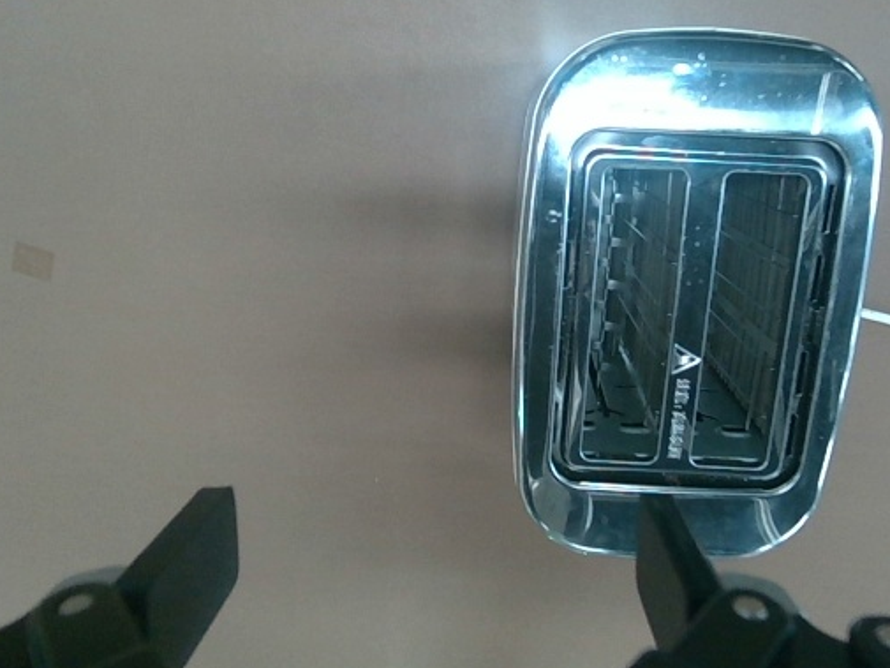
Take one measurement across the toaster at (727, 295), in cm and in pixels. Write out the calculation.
Actual size ~ 15.7 cm
Opposite edges: (514, 284), (863, 302)
Size in pixels = sqrt((863 - 514)**2 + (302 - 284)**2) = 349 px
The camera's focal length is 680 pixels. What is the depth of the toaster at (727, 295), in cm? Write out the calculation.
Depth = focal length * actual size / size in pixels = 680 * 15.7 / 349 = 30.6 cm
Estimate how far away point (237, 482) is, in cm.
53.0
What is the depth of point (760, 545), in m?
0.331
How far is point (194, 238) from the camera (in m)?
0.488
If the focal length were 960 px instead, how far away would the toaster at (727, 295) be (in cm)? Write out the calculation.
Depth = focal length * actual size / size in pixels = 960 * 15.7 / 349 = 43.2 cm
